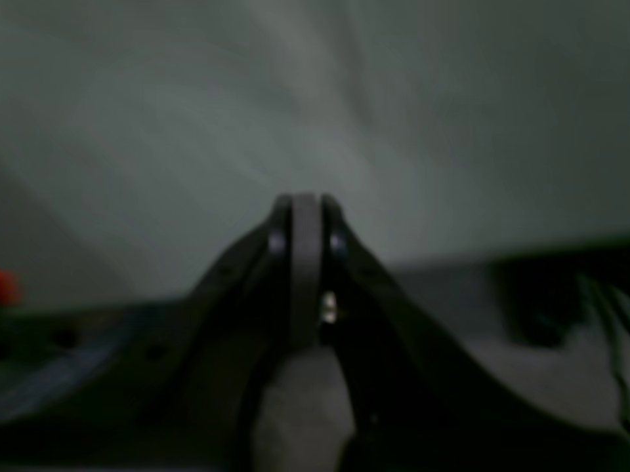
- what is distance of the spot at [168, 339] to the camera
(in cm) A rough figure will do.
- ~7cm.
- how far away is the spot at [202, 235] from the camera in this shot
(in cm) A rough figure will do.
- ~23cm.
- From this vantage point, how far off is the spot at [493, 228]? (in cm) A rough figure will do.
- ~18cm.
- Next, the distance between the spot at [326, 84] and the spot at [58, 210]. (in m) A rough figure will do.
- ~0.22m.
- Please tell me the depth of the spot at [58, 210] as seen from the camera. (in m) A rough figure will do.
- ~0.26m.
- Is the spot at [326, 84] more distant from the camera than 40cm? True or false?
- False.
